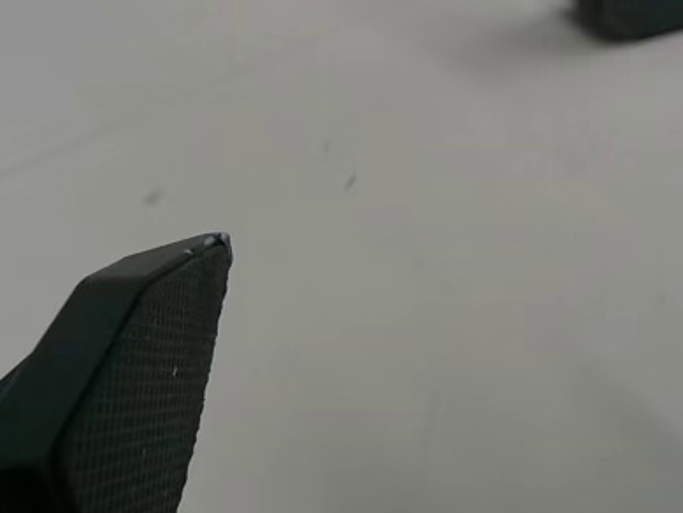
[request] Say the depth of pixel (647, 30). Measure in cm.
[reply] approximately 32.8 cm
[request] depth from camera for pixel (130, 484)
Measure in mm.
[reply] approximately 71 mm
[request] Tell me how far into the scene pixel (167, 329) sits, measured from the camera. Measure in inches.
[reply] approximately 3.2 in
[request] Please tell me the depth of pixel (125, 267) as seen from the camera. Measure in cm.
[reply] approximately 8.3 cm
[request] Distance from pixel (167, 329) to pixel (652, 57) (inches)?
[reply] approximately 12.3 in
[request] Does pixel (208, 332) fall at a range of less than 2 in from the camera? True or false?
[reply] false
